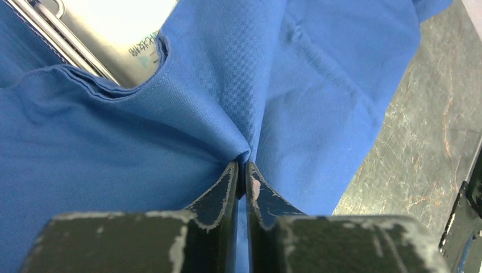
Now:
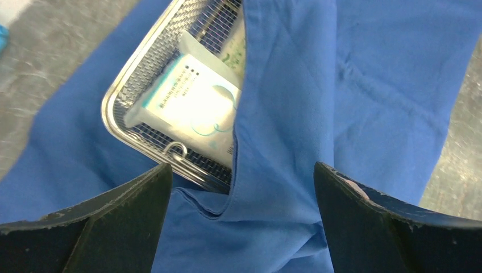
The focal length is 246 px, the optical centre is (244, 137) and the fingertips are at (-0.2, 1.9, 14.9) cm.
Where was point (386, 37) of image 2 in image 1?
[339, 22]
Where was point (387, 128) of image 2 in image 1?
[328, 101]
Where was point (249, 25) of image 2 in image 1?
out of view
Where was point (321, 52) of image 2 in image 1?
out of view
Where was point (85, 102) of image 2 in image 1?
out of view
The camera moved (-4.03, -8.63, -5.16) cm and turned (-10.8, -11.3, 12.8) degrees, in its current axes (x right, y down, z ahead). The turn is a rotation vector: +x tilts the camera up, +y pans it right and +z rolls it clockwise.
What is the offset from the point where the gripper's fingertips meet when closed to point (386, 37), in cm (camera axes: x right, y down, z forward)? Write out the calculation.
Match in image 1: (339, 22)
Lens distortion: small
Corrected for the turn = (339, 22) rotated by (10.8, 11.3, -12.8) degrees = (376, -87)
Disparity in y = -87 - 37 = -124 px
Pixels from centre = -87 - 137 = -224 px
Depth = (focal length * move down - pixels from centre * move ahead) / disparity = (246 * (-8.63) - (-224) * (-5.16)) / (-124) = (-2122.98 - 1155.84) / (-124) = -3278.82 / (-124) = 26.4 cm
Right of the camera = (x - centre x) * depth / focal length = (386 - 244) * 26.4 / 246 = 15.2 cm
Down from the camera = (y - centre y) * depth / focal length = (37 - 137) * 26.4 / 246 = -10.7 cm
Offset = (right, down, depth) - fingertips = (15.2, -10.7, 26.4) - (-0.2, 1.9, 14.9) = (15.4, -12.6, 11.5) cm
Would the fingertips close on that exact spot? no
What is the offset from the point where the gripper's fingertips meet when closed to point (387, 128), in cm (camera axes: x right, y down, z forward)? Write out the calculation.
Match in image 1: (328, 101)
Lens distortion: small
Corrected for the turn = (328, 101) rotated by (10.8, 11.3, -12.8) degrees = (376, 19)
Disparity in y = 19 - 128 = -109 px
Pixels from centre = 19 - 137 = -118 px
Depth = (focal length * move down - pixels from centre * move ahead) / disparity = (246 * (-8.63) - (-118) * (-5.16)) / (-109) = (-2122.98 - 608.88) / (-109) = -2731.86 / (-109) = 25.1 cm
Right of the camera = (x - centre x) * depth / focal length = (387 - 244) * 25.1 / 246 = 14.6 cm
Down from the camera = (y - centre y) * depth / focal length = (128 - 137) * 25.1 / 246 = -0.9 cm
Offset = (right, down, depth) - fingertips = (14.6, -0.9, 25.1) - (-0.2, 1.9, 14.9) = (14.8, -2.8, 10.2) cm
Would the fingertips close on that exact spot? no
